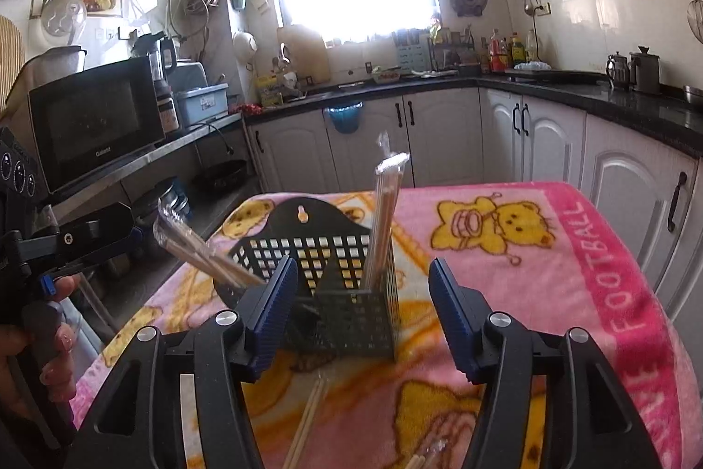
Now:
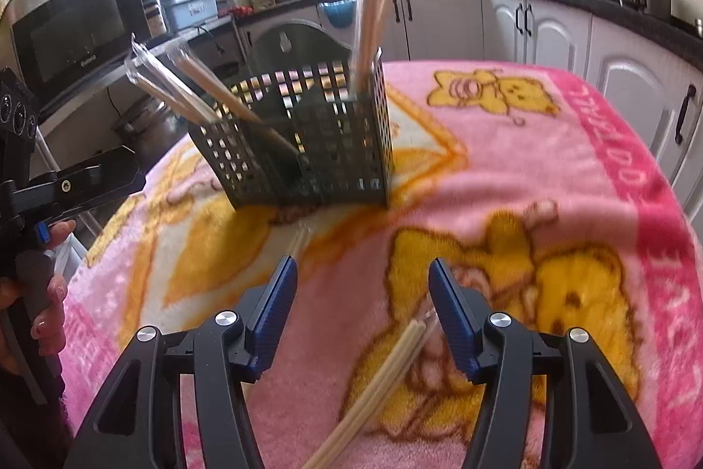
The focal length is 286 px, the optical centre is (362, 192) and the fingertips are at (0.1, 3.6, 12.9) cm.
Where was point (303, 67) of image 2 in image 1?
[320, 237]
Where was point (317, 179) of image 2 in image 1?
[333, 338]
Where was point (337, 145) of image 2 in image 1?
[352, 320]
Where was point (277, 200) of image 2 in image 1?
[297, 348]
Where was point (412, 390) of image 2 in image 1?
out of view
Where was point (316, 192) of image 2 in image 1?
[332, 347]
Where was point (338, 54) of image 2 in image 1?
[353, 229]
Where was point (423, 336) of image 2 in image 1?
[424, 465]
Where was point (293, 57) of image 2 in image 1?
[310, 229]
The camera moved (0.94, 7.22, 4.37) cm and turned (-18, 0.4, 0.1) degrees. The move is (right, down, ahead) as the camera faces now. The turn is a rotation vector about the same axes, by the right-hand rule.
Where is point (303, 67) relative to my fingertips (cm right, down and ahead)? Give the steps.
Same point in image 1: (320, 237)
Lens distortion: too large to triangulate
Estimated depth: about 24.7 cm
Right of the camera: about -5.6 cm
Down from the camera: about -11.8 cm
Offset = (right, down, depth) - fingertips = (-5.6, -11.8, 24.7) - (0.1, 3.6, 12.9) = (-5.7, -15.4, 11.8) cm
Between the fingers? no
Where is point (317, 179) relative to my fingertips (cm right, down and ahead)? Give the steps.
Same point in image 1: (333, 338)
Lens distortion: too large to triangulate
Estimated depth: about 24.7 cm
Right of the camera = (x - centre x) * depth / focal length = (317 - 362) * 24.7 / 286 = -3.9 cm
Down from the camera = (y - centre y) * depth / focal length = (179 - 192) * 24.7 / 286 = -1.1 cm
Offset = (right, down, depth) - fingertips = (-3.9, -1.1, 24.7) - (0.1, 3.6, 12.9) = (-4.0, -4.7, 11.8) cm
Between the fingers? no
